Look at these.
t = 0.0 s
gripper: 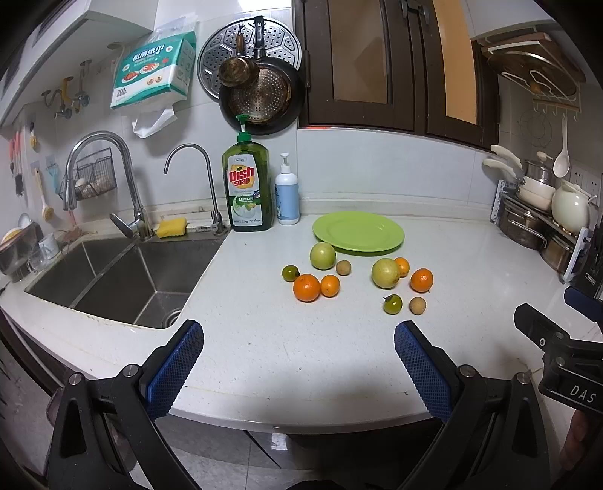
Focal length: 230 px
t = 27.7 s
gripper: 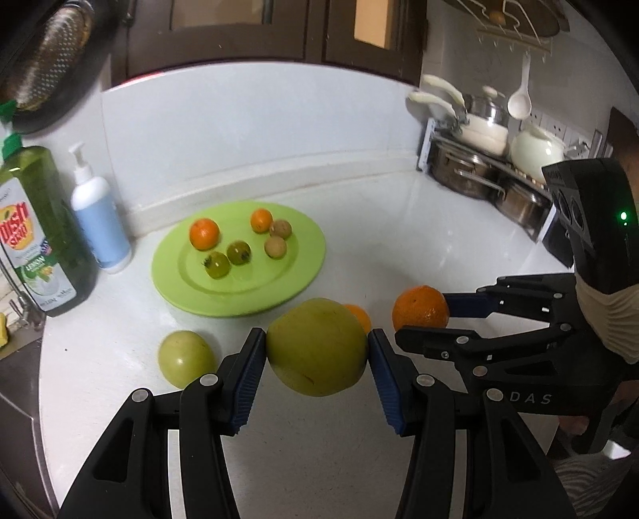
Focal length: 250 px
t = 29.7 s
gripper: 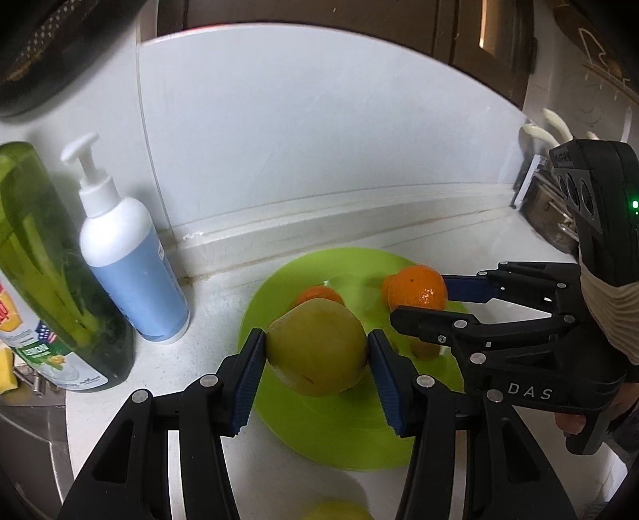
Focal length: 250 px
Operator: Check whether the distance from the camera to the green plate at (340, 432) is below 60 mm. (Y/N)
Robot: N
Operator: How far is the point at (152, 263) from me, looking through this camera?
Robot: I'd say 144 mm.
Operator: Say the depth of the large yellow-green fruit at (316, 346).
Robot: The depth is 98 mm.
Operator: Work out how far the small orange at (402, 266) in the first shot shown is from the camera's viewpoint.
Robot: Looks like 386 mm.
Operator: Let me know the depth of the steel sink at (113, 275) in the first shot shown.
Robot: About 501 mm from the camera.
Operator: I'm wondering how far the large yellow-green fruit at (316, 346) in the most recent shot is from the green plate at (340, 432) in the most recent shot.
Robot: Roughly 98 mm.
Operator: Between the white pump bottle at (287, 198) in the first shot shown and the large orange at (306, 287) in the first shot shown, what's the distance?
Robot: 301 mm
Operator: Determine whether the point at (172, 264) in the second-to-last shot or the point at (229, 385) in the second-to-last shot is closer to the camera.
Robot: Pretty sure it's the point at (229, 385) in the second-to-last shot.
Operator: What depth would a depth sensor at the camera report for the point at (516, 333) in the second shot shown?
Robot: 230 mm.
